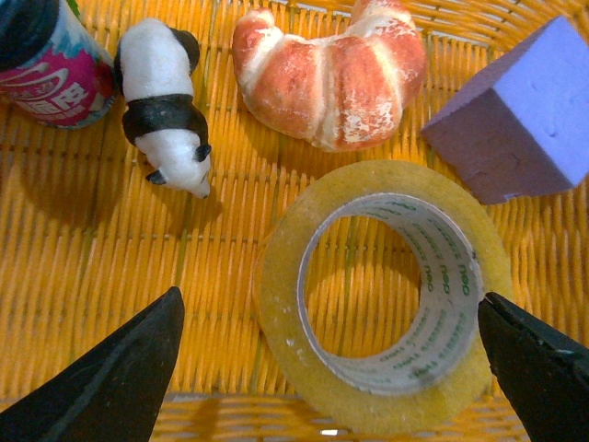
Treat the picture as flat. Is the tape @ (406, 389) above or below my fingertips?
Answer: In the picture, the tape @ (406, 389) is below the fingertips.
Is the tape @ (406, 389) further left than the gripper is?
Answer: No
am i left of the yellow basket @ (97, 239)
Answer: No
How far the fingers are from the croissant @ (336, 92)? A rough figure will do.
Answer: 10 centimetres from the fingertips.
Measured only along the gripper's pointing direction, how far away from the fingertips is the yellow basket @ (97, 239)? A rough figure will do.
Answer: Around 7 centimetres forward.
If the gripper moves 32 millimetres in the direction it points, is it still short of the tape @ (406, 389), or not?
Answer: No
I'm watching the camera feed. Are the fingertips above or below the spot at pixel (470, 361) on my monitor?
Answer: In the camera image, the fingertips are above the spot at pixel (470, 361).
